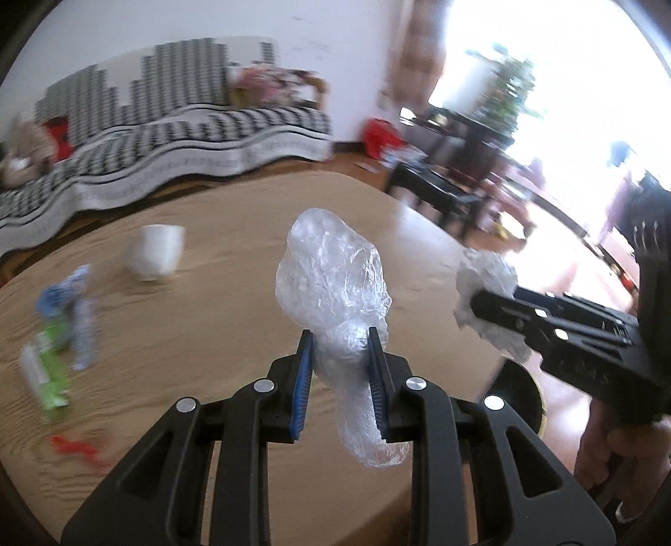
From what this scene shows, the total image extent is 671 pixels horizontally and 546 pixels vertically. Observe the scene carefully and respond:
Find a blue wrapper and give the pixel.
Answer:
[63, 294]

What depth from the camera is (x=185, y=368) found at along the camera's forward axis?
0.201 m

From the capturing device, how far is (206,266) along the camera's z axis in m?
0.300

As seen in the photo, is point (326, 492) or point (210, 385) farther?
point (210, 385)

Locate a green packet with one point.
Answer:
(48,374)

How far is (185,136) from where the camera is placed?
0.691m

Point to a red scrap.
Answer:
(78, 450)

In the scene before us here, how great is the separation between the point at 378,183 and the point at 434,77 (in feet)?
3.834

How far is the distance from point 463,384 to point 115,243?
0.523 metres

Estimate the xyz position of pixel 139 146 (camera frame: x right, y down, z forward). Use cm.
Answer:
(-67.9, -43.1, 60.9)

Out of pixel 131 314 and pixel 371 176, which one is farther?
pixel 371 176

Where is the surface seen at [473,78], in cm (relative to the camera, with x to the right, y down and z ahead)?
(130.0, -184.6, 166.7)

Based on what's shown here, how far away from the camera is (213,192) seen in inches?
17.21

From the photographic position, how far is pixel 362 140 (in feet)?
6.974

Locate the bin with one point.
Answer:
[520,395]

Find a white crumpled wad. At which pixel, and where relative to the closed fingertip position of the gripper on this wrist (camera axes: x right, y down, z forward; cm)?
[155, 252], offset (-20.5, -5.7, 10.9)

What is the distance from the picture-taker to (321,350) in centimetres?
11.0

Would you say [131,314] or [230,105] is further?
[230,105]

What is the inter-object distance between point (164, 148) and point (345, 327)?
2.986 ft

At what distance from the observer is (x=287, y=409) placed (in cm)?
7.0

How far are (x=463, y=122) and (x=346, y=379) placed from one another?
1613 mm

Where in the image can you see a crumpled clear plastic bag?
(331, 277)

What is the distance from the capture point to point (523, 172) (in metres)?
1.343
